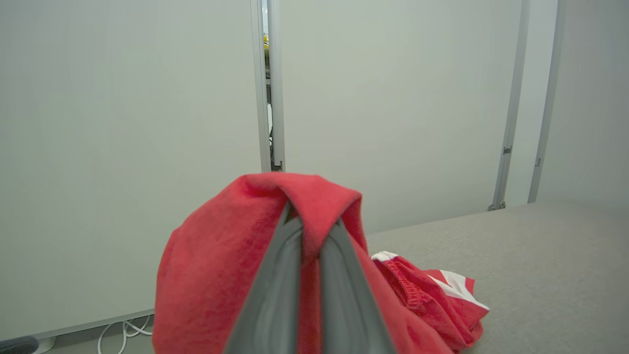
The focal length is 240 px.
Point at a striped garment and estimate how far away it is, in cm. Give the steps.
Location: (432, 300)
Edges: (400, 256), (482, 333)
Span in the image = √((482 − 400)² + (333 − 256)²) = 112 px
Actual span ≈ 12.9 cm
Distance = focal length × actual span ÷ span in the image = 240 × 12.9 ÷ 112 = 27.6 cm
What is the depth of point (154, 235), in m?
0.683
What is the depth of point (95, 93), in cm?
56.1
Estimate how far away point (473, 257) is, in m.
0.455
